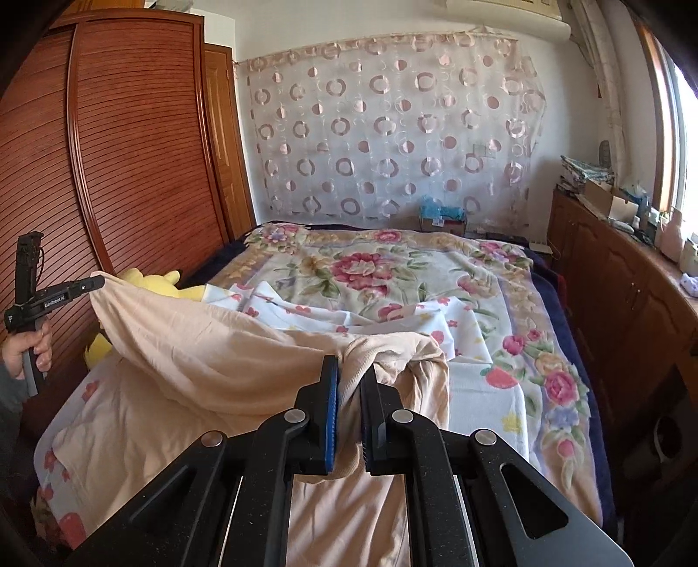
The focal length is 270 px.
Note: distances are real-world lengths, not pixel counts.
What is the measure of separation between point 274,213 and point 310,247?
1099 mm

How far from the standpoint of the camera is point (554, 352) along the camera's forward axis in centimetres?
59.5

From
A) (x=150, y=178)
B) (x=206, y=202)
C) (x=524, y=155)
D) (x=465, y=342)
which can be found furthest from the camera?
(x=524, y=155)

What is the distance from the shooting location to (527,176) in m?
1.37

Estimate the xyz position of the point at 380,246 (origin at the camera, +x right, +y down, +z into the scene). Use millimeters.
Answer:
(150, -224, 1182)

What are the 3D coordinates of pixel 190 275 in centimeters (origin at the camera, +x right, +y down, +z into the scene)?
(-65.7, -9.3, 101.4)

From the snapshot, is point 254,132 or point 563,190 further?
point 254,132

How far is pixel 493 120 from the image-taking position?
1256mm

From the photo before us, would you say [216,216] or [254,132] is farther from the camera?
[254,132]

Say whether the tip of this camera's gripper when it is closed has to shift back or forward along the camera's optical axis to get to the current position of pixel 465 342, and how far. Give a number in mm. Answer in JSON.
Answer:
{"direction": "forward", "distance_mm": 506}

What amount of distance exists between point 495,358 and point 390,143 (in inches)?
60.46

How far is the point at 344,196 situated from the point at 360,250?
902 millimetres

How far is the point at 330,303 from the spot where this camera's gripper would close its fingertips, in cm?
74.0

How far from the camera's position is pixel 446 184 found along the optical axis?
5.353 feet

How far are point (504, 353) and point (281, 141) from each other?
1967 millimetres

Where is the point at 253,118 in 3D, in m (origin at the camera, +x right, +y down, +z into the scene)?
(-0.723, -1.392, 1.696)

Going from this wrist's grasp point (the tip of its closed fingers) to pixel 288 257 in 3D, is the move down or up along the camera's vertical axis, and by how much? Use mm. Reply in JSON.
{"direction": "up", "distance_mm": 208}

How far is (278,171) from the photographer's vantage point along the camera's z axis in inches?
75.53

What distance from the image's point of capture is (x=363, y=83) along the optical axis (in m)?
1.38

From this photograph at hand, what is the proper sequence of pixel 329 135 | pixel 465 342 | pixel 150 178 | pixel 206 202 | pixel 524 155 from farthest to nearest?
pixel 329 135
pixel 524 155
pixel 206 202
pixel 150 178
pixel 465 342

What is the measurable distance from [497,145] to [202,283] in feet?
5.96

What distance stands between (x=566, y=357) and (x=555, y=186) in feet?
4.73

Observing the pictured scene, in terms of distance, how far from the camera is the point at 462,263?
1.01 m

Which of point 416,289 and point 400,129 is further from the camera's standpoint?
point 400,129

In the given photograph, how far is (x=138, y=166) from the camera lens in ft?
2.33

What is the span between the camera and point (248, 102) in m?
1.62

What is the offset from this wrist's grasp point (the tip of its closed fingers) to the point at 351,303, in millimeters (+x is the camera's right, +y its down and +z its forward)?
(16, -17, 731)
